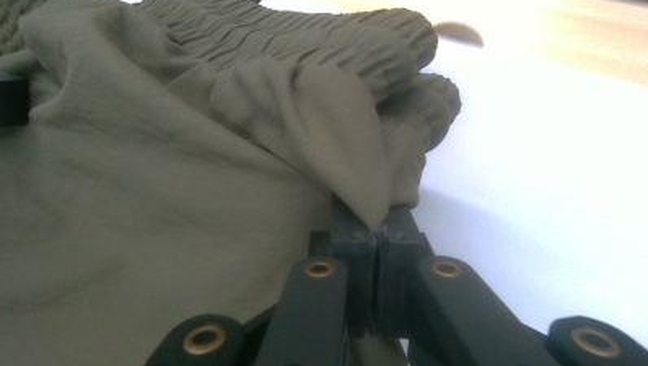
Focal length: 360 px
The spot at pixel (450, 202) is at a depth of 21.1 cm.
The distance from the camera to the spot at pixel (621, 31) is 25.8 cm.
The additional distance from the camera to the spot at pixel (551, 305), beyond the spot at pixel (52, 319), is 5.9 cm.
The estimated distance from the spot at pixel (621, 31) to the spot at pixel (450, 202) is 19.8 cm.
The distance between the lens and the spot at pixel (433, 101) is 11.2 cm.
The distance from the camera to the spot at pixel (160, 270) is 12.0 cm.
